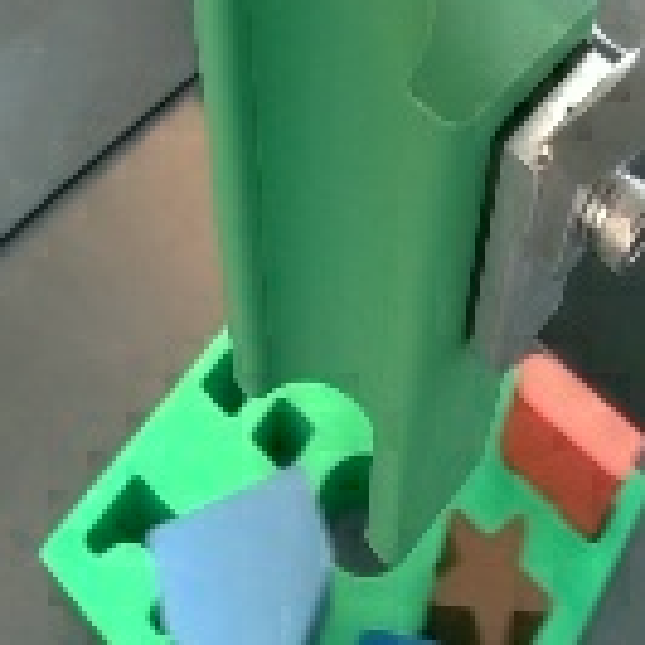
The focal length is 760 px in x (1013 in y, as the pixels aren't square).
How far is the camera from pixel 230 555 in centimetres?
27.9

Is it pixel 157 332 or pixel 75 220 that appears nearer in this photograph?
pixel 157 332

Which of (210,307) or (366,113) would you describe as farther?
(210,307)

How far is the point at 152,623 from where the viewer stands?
37.4 cm

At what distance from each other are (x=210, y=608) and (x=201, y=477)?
0.445ft

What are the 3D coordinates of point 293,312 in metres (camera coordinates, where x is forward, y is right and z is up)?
(0.177, -0.007, 0.002)

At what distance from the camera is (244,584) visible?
0.274 m

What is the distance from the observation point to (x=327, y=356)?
18.2 cm

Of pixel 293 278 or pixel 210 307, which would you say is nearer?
pixel 293 278

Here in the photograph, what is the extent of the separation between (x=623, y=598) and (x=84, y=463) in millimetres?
323

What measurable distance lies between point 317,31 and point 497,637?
0.238 meters

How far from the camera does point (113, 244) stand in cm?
53.7

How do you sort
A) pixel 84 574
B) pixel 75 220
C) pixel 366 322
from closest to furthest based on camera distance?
1. pixel 366 322
2. pixel 84 574
3. pixel 75 220

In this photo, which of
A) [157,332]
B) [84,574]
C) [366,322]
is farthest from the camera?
[157,332]

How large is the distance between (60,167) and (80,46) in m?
0.070

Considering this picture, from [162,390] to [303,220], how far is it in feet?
1.122

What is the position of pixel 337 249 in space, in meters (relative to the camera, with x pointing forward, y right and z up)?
(0.161, 0.003, 0.012)

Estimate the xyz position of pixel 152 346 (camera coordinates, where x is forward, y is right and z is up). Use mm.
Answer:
(500, -111, -12)

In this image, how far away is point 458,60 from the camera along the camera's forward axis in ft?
0.352

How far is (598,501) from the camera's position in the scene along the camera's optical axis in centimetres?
36.6

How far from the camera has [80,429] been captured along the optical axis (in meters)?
0.473

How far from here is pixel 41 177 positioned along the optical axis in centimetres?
54.8

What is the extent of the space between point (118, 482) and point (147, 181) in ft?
0.703
